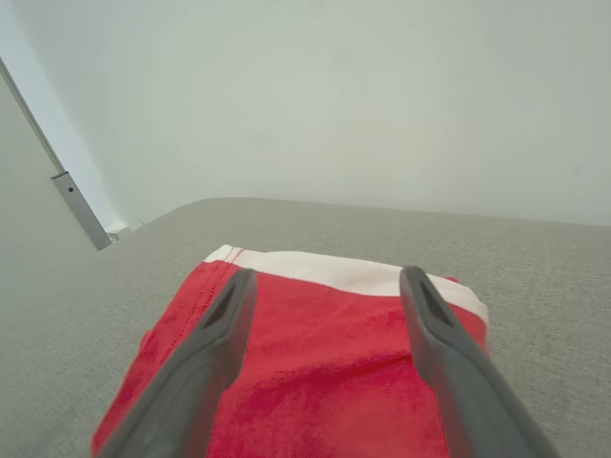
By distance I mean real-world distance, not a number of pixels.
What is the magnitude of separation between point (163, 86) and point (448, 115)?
54.7 centimetres

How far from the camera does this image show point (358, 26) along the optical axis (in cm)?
48.8

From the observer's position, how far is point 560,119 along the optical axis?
0.39m

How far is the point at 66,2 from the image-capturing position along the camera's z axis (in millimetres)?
796

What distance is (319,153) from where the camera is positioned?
607 millimetres

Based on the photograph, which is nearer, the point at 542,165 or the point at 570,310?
the point at 570,310

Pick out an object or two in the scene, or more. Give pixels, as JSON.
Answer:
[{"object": "garment", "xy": [327, 359]}]

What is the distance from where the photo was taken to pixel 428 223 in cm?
36.0

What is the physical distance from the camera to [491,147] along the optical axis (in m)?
0.45

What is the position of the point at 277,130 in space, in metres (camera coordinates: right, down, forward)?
(-0.045, -0.164, 0.638)

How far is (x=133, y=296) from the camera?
0.37m

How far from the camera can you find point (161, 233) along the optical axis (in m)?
0.53

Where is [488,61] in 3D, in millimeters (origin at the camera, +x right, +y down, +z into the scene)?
(211, -194, 416)

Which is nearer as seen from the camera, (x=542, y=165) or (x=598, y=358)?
(x=598, y=358)

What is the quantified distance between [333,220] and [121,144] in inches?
27.81

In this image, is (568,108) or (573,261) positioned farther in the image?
(568,108)

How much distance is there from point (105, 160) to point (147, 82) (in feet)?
1.05

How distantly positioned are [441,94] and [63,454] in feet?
1.67
